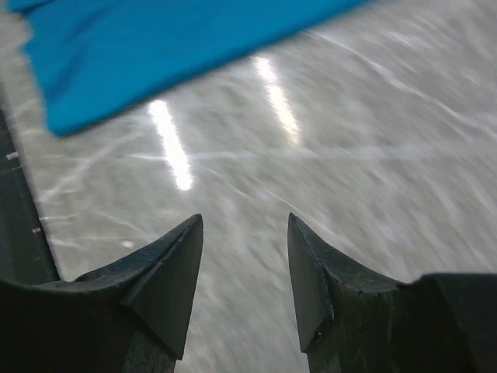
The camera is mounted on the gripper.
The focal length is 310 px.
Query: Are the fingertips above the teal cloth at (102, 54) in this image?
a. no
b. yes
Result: a
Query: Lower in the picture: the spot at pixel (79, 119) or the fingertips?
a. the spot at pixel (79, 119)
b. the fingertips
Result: b
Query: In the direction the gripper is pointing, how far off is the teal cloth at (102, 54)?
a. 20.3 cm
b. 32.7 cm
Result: a
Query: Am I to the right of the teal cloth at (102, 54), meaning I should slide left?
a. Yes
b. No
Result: a
